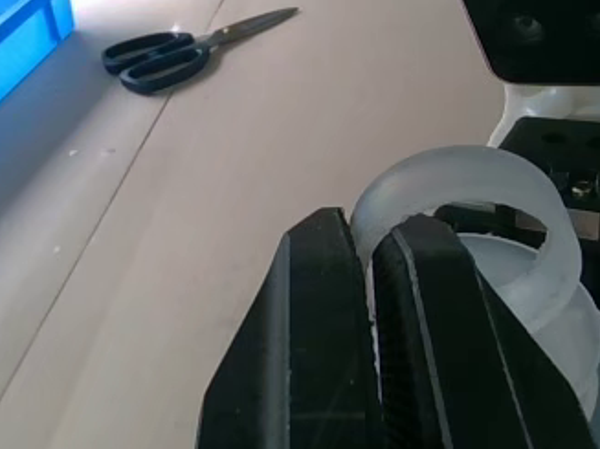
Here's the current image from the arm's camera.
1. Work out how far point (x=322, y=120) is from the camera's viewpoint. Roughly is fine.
Maybe 50 centimeters.
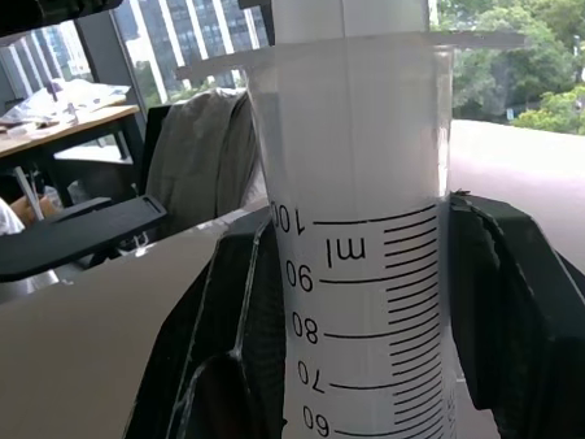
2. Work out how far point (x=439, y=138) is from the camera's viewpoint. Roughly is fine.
Maybe 8 centimeters.
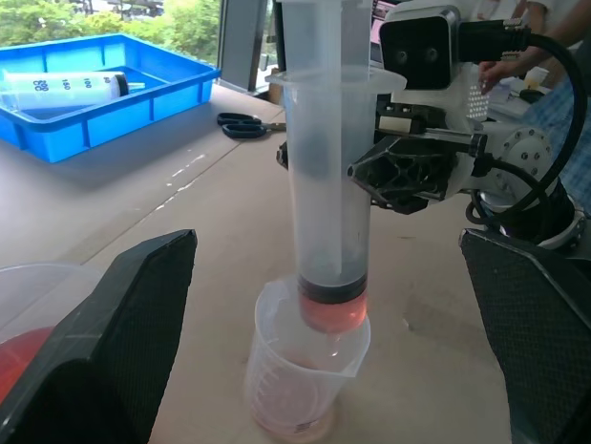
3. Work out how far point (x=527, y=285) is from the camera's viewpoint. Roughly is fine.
Maybe 7 centimeters.
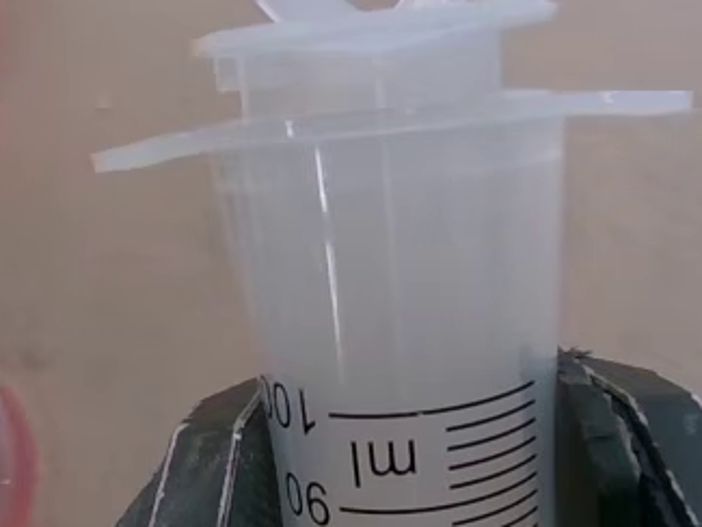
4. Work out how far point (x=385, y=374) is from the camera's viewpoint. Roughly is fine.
Maybe 8 centimeters.
